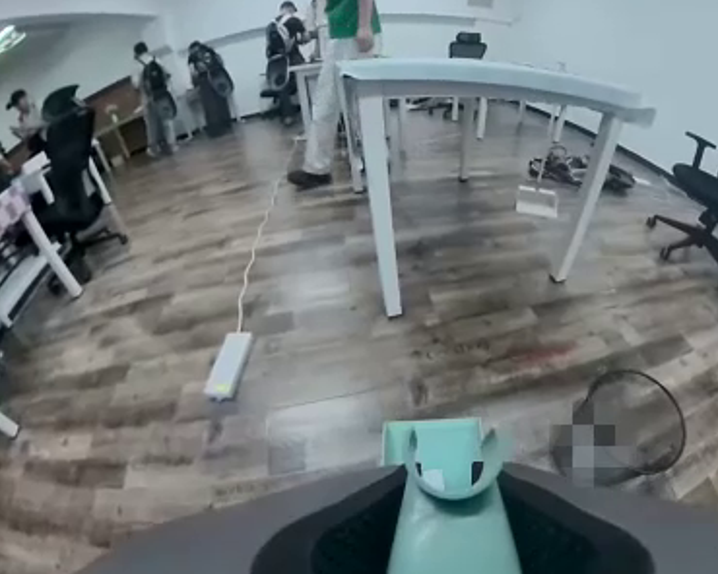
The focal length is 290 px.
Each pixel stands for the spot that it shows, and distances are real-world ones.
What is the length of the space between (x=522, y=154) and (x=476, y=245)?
1678 mm

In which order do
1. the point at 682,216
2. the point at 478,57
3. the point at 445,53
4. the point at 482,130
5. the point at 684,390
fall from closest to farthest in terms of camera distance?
the point at 684,390, the point at 682,216, the point at 482,130, the point at 478,57, the point at 445,53

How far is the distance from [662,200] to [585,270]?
62.08 inches

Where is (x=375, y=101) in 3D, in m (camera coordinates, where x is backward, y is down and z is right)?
(-0.583, -0.391, 0.017)

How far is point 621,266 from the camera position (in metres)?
1.029

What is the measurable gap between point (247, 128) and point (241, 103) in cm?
113.7

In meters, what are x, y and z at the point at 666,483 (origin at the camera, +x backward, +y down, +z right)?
(-0.388, 0.524, 0.781)

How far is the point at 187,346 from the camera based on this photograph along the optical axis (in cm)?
111.0

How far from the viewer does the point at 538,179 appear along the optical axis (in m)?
1.827

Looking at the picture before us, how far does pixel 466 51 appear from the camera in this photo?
3.174 meters

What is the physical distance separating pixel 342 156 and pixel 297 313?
184.6 centimetres

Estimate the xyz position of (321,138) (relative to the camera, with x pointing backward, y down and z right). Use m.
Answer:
(-1.929, -0.982, -0.282)

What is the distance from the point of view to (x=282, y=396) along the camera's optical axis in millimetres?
876

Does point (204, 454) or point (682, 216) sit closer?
point (204, 454)

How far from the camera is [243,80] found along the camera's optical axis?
15.199ft

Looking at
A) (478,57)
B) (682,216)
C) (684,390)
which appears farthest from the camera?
(478,57)

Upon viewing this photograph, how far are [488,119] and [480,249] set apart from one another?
3.144 metres

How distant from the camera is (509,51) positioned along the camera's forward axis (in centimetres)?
414.8

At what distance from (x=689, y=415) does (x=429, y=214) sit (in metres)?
1.478

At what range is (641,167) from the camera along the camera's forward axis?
2056mm

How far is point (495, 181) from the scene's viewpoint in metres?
1.827

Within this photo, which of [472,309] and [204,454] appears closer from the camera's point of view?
[204,454]

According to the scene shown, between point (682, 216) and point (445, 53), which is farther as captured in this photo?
point (445, 53)
